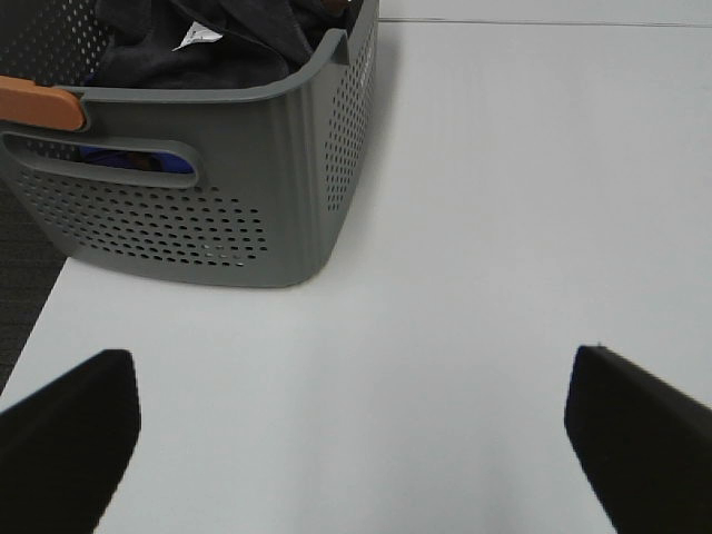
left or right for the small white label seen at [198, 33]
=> Looks like left.
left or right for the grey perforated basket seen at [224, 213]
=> Looks like left.
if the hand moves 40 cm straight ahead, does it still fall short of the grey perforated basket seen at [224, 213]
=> No.
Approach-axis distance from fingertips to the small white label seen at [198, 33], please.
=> 38.4 cm forward.
